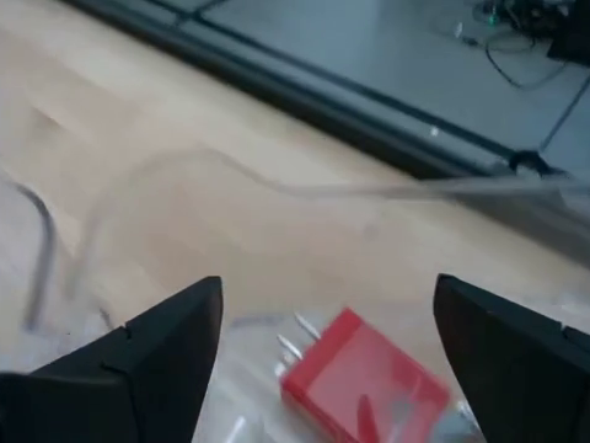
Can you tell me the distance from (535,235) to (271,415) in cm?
18.3

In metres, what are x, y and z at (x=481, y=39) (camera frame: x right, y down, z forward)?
(0.825, -0.804, 1.768)

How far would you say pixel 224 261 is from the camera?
0.225 m

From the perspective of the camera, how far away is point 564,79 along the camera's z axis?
5.241 ft

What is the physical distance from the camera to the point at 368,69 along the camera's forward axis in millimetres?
1632

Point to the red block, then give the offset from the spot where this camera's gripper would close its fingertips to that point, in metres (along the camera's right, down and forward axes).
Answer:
[363,375], offset (0.019, 0.043, 0.051)

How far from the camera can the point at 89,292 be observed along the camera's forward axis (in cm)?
21.2

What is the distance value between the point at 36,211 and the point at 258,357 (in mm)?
171

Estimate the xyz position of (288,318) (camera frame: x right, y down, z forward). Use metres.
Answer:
(-0.004, 0.050, 0.205)

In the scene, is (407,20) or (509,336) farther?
(407,20)

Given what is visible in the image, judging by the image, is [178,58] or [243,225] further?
[178,58]

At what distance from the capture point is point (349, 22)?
6.117 feet

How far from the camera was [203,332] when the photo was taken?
8.7cm

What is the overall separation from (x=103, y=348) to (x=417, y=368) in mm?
133

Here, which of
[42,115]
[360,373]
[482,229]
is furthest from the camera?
[42,115]

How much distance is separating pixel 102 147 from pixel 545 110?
164.9 cm

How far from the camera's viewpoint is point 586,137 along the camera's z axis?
4.584ft

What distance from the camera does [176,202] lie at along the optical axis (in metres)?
0.250
